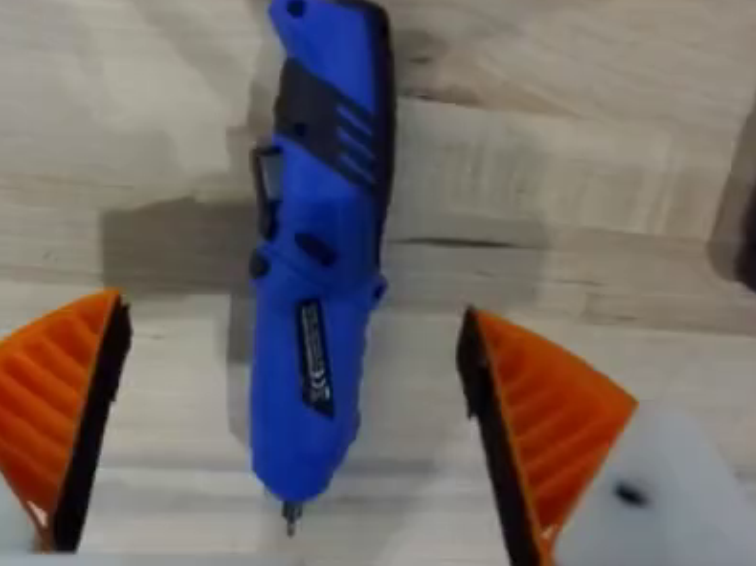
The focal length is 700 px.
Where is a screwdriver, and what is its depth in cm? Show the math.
Pixel: (316, 283)
Edges: (253, 258), (379, 263)
Size in the image = sqrt((379 - 253)**2 + (263 - 258)**2) = 126 px
True size ~ 5.0 cm
Depth = focal length * true size / size in the image = 700 * 5.0 / 126 = 27.8 cm
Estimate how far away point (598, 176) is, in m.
0.32
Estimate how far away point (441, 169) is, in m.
0.31
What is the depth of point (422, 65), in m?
0.29
